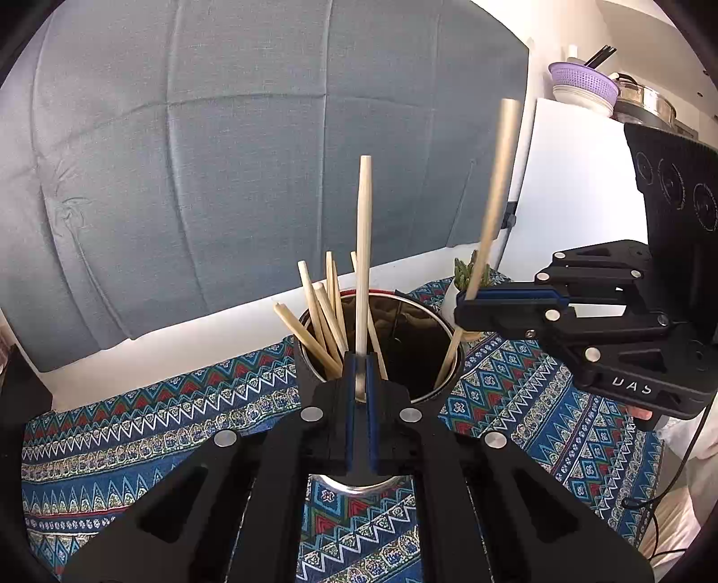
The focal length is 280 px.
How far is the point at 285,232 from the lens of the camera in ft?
1.281

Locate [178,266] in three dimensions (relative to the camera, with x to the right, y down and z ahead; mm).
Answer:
(-245, -35, 320)

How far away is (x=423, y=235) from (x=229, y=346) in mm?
444

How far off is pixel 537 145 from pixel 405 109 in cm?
52.8

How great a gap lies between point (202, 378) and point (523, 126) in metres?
0.932

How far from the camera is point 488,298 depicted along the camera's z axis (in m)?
0.127

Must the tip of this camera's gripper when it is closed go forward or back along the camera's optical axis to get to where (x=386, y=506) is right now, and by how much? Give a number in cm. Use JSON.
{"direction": "forward", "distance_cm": 7.1}

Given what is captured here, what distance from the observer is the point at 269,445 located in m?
0.064

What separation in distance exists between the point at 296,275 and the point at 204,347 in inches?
7.93

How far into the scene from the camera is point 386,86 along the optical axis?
1.110 ft

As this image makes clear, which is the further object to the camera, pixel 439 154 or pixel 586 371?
pixel 439 154

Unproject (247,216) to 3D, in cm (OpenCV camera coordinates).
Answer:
(-15.0, -10.3, 34.5)

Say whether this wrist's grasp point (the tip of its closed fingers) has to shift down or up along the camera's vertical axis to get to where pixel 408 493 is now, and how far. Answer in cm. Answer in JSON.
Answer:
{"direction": "down", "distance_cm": 16.2}

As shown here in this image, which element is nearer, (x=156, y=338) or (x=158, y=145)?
(x=158, y=145)

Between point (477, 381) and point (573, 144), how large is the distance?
0.716 metres

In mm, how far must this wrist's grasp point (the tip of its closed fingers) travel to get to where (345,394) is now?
40

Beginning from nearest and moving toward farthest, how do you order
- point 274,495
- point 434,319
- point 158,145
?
1. point 274,495
2. point 434,319
3. point 158,145

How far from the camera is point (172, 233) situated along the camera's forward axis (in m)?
0.292

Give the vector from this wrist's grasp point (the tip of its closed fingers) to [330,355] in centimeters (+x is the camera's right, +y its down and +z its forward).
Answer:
(-1.7, 0.5, 3.9)

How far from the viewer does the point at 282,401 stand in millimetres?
291

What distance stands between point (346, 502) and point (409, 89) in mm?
562

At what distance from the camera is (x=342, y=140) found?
0.356m

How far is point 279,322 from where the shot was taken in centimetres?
47.2

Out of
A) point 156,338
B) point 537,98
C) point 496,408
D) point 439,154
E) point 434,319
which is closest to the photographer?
point 434,319

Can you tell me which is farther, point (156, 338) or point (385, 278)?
point (385, 278)

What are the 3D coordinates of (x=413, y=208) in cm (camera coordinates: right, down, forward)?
(10.8, -16.3, 51.1)

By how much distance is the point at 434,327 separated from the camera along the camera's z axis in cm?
19.4
